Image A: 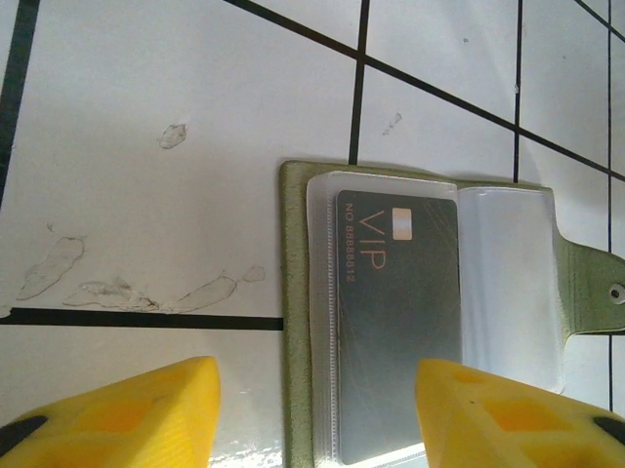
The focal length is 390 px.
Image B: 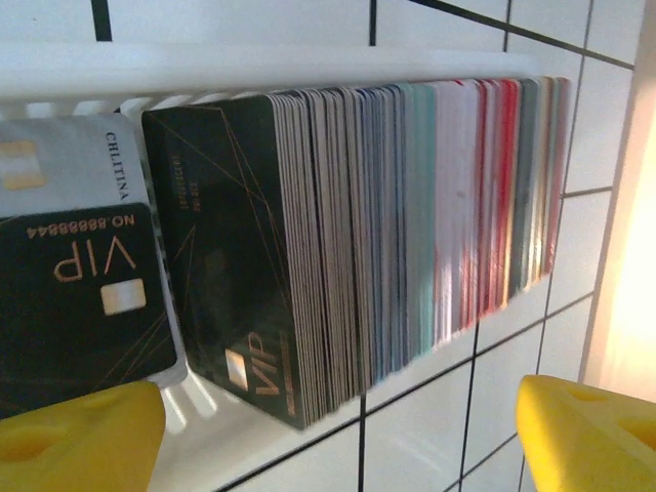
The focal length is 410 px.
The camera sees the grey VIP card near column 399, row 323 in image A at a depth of 132 mm.
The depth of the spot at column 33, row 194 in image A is 92 mm.
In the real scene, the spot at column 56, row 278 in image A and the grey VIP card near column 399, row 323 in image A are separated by 102 mm, point to point.
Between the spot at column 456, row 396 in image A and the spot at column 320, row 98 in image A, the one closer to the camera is the spot at column 456, row 396 in image A.
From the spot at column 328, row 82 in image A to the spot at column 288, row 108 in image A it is 20 mm.
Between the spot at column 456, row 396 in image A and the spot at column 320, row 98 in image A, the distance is 104 mm.
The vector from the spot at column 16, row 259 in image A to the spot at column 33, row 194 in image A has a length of 16 mm.
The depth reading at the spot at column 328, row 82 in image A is 137 mm.
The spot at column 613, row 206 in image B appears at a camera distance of 376 mm.
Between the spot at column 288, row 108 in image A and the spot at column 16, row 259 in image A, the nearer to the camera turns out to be the spot at column 16, row 259 in image A.
